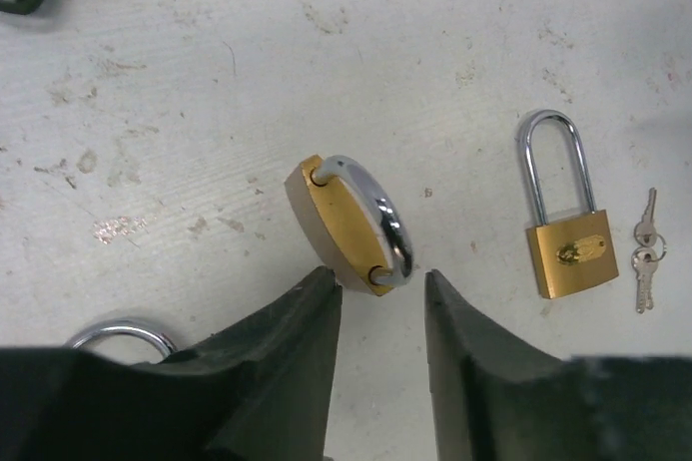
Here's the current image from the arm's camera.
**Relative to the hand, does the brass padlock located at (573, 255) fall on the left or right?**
right

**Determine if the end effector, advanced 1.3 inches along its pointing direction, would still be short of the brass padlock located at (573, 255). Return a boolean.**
True

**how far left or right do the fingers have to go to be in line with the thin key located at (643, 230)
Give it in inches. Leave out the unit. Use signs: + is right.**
+7.1

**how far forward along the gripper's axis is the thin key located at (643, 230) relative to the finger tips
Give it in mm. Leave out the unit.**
111

